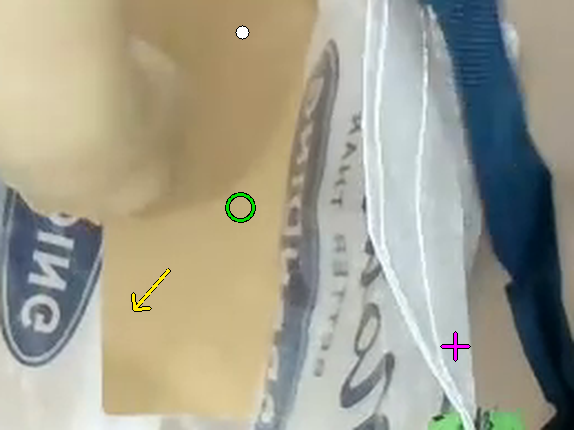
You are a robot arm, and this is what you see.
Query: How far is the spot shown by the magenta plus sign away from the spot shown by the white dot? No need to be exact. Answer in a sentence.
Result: The spot shown by the magenta plus sign and the spot shown by the white dot are 15 centimeters apart.
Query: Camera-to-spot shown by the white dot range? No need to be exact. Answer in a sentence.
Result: From the viewpoint of this photo, the spot shown by the white dot is 25 centimeters away.
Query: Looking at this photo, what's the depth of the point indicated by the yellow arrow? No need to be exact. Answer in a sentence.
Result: The estimated depth of the point indicated by the yellow arrow from the camera is 25 centimeters.
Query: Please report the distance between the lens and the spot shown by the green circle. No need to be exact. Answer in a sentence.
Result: The spot shown by the green circle lies at roughly 25 centimeters from the camera.
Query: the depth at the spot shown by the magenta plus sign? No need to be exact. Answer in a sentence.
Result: The spot shown by the magenta plus sign sits 13 centimeters from the camera.
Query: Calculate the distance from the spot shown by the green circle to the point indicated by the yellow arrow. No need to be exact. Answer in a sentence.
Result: The distance from the spot shown by the green circle to the point indicated by the yellow arrow is 5 centimeters.
